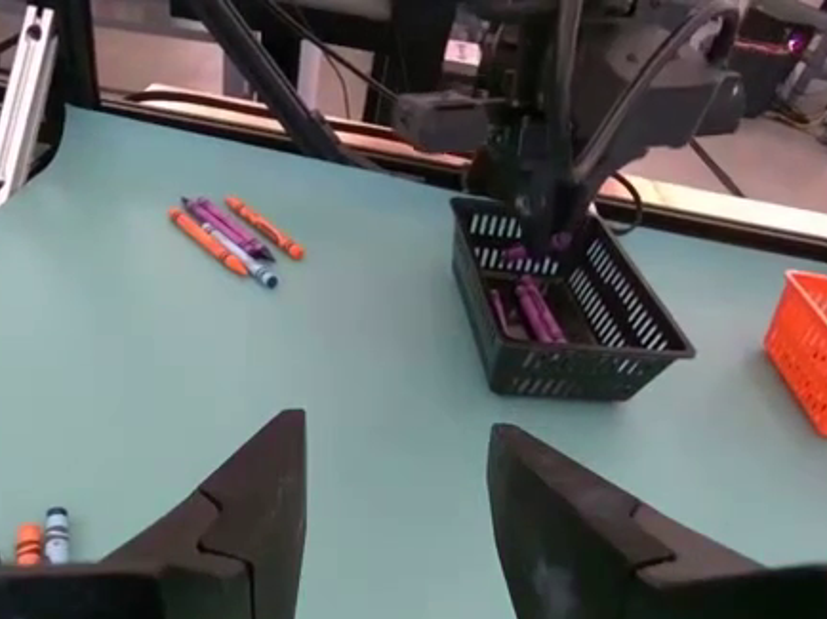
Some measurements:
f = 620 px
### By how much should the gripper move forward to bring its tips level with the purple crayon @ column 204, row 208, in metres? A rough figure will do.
That'd be 0.37 metres.

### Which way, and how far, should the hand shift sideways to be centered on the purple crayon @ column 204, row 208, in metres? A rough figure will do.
About 0.12 metres to the left, I think.

